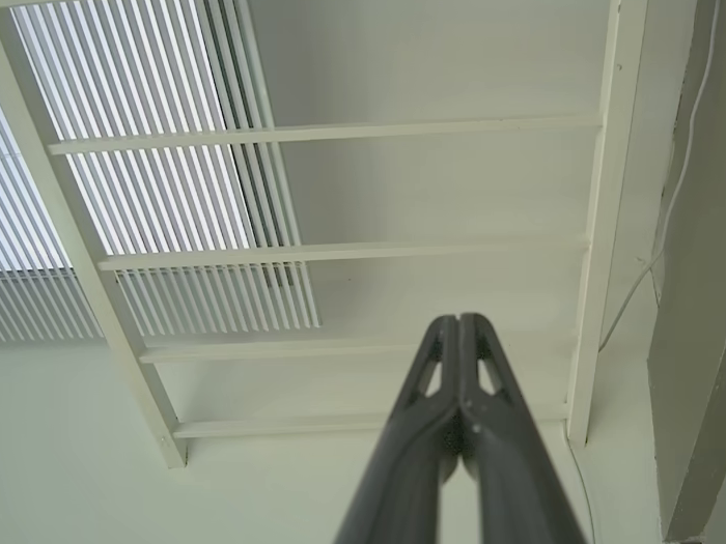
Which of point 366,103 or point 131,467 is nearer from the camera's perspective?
point 366,103

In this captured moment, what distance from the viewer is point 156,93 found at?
33.45 inches

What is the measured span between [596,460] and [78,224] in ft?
3.439

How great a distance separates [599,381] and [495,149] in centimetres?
53.8

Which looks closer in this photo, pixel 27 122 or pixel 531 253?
pixel 27 122

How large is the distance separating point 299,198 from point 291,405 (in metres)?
0.438

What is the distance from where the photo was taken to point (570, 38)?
0.859 meters

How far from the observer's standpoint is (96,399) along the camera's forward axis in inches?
47.89

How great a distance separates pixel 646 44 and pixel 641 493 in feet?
2.872

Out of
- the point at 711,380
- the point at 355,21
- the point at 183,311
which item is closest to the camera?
the point at 711,380

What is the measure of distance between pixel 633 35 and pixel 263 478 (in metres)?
1.042

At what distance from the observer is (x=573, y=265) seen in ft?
3.476

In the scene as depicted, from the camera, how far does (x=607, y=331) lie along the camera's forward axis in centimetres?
103.7

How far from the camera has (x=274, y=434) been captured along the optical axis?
1106 mm

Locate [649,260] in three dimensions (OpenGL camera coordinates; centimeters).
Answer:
(60.8, 2.6, -100.9)

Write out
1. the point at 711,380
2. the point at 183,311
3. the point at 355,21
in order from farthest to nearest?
the point at 183,311, the point at 355,21, the point at 711,380

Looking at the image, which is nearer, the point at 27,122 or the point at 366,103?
the point at 27,122

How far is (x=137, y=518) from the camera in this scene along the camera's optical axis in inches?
44.07

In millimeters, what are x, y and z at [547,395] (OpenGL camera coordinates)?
(385, -259, -1019)

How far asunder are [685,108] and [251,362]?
3.243 feet

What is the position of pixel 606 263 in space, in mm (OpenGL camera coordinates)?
(402, 15, -797)

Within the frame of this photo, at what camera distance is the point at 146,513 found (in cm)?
112.0

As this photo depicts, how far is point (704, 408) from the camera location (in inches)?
30.05
